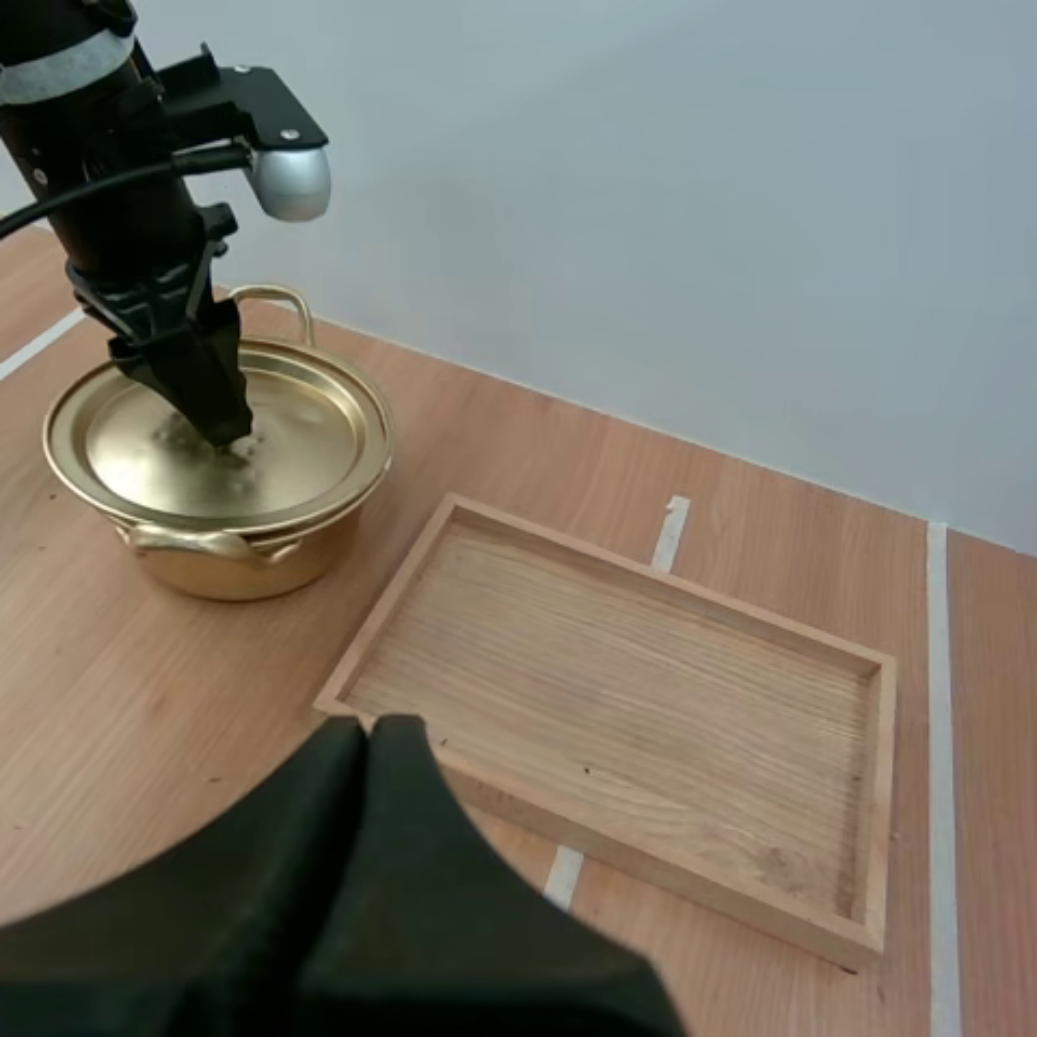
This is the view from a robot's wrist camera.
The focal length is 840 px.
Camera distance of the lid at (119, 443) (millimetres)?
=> ~418 mm
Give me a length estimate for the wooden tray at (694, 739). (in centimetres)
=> ~25.8 cm
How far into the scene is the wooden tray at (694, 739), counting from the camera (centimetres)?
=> ~40.9 cm
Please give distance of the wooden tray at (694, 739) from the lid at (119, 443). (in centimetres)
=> ~32.1 cm
